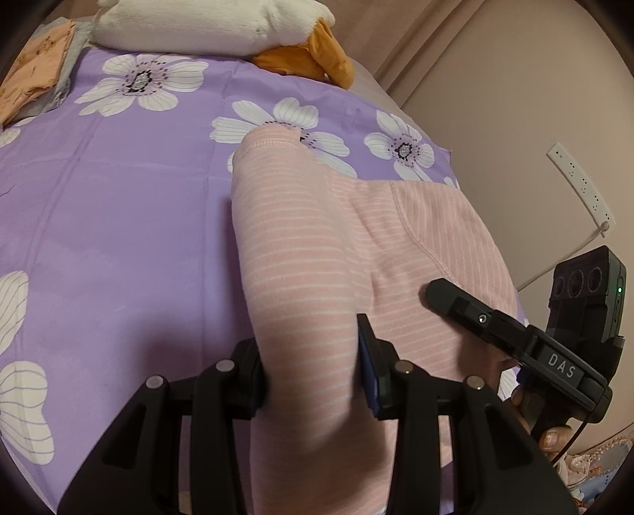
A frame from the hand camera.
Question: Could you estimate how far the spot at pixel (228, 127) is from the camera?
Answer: 287 millimeters from the camera.

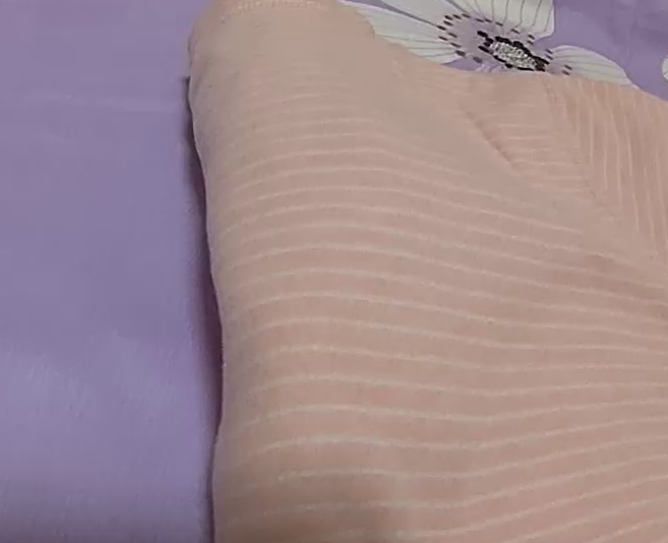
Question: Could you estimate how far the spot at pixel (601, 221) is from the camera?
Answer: 186 millimeters from the camera.

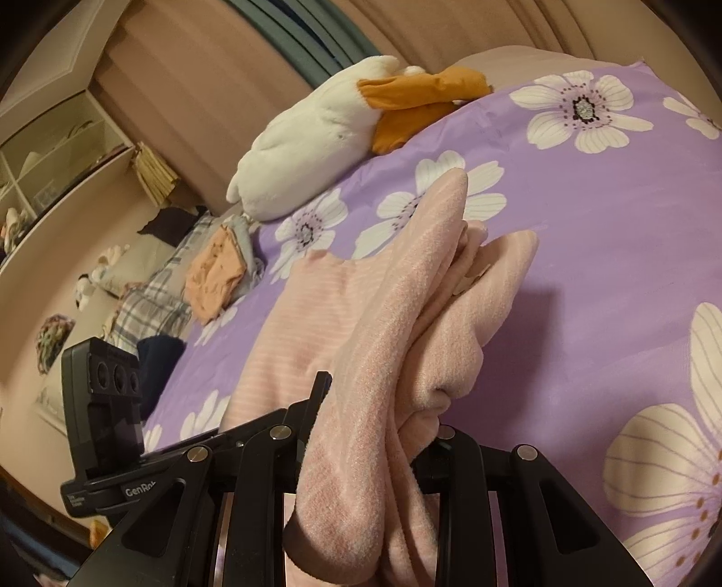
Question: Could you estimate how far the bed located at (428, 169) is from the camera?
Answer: 408 millimeters from the camera.

